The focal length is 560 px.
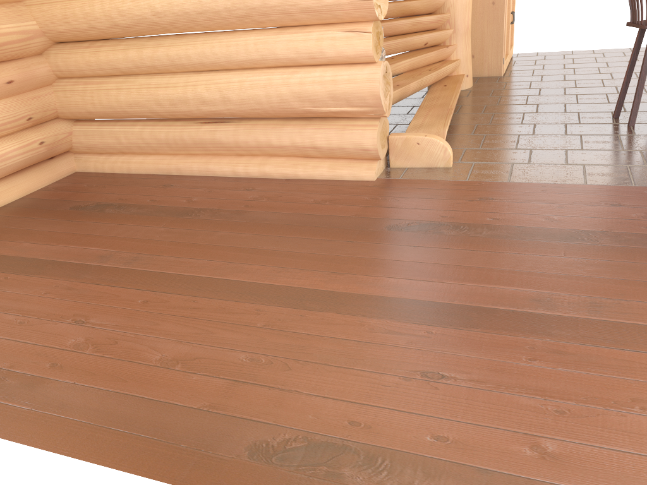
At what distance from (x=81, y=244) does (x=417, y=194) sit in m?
2.39

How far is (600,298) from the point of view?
267 cm

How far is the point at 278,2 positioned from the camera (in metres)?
4.06

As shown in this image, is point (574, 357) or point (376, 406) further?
point (574, 357)

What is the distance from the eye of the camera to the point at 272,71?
4.43 metres

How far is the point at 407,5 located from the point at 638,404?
573 centimetres

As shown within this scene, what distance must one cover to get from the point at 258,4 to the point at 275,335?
2.65 meters

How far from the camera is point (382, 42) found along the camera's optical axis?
13.9ft

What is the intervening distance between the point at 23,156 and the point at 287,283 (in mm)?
3215

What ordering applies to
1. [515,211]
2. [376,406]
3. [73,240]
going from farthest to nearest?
[73,240] → [515,211] → [376,406]

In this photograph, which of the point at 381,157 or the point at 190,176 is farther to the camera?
the point at 190,176

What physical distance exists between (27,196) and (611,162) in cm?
487

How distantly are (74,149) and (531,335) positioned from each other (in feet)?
15.5

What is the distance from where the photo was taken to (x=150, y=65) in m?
4.76

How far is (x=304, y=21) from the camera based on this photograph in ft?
13.7

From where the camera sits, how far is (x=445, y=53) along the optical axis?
6.78 m

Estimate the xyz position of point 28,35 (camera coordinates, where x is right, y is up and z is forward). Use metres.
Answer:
(-2.53, 1.78, 4.82)

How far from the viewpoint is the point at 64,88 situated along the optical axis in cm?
519

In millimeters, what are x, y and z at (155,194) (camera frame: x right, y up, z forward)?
(-1394, 396, 4655)

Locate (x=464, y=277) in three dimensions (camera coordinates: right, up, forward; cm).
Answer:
(75, -19, 296)

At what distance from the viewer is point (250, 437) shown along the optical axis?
208 cm

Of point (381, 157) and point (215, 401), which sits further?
point (381, 157)

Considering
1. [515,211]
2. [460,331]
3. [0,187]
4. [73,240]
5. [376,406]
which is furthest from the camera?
[0,187]
